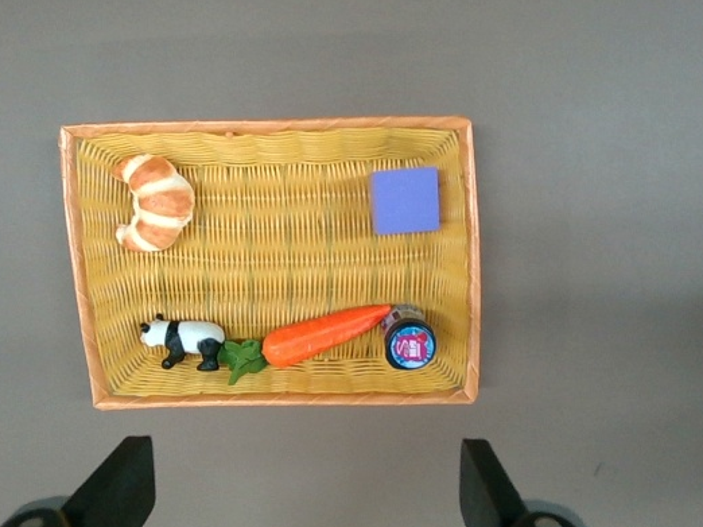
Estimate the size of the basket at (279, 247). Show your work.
Actual span ≈ 39.6 cm
Edge pixels: (73, 268), (478, 258)
Apparent span = √((478 - 73)² + (268 - 258)²) = 405 px
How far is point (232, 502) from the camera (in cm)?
61.1
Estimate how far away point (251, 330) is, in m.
0.581
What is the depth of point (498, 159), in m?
0.558
